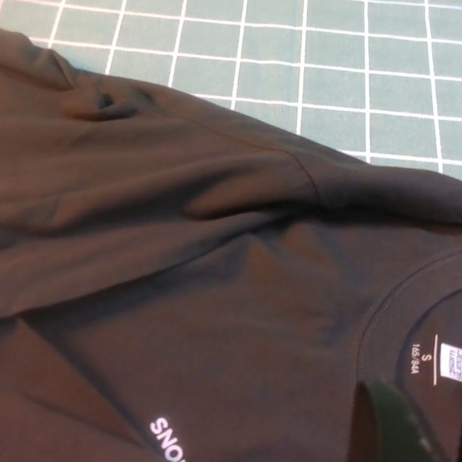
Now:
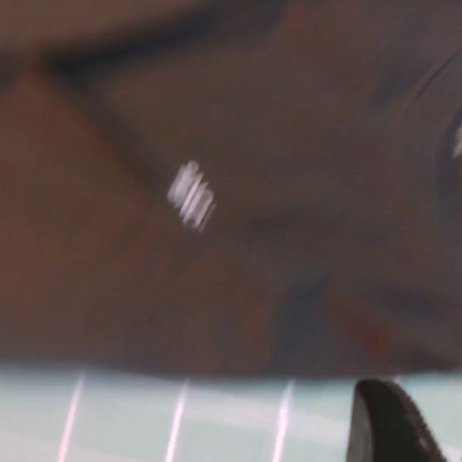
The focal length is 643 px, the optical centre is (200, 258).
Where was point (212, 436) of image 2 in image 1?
out of view
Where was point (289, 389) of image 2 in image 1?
out of view
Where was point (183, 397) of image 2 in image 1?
out of view
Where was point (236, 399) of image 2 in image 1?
out of view
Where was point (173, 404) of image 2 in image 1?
out of view
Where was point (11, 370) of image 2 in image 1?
out of view
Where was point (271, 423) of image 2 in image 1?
out of view
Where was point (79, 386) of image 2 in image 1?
out of view
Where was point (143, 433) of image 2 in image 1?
out of view
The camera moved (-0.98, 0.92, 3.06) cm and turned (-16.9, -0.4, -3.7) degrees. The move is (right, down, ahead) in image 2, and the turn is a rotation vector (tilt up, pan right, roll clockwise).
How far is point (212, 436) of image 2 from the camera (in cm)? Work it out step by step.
In image 1: out of view, so can't triangulate
Estimated depth ≈ 29.3 cm
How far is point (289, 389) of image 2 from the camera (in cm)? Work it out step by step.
In image 1: out of view, so can't triangulate
Estimated depth ≈ 29.6 cm
